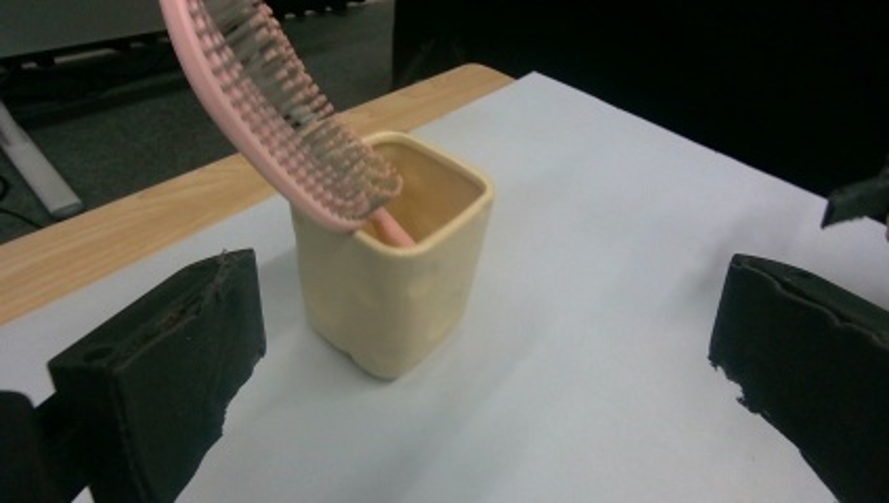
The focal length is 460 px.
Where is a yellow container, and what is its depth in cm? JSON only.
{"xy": [384, 292], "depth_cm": 20.8}
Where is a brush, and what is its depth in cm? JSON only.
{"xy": [263, 99], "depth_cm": 14.9}
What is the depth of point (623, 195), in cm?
43.6
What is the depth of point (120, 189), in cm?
124.1
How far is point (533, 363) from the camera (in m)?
0.291
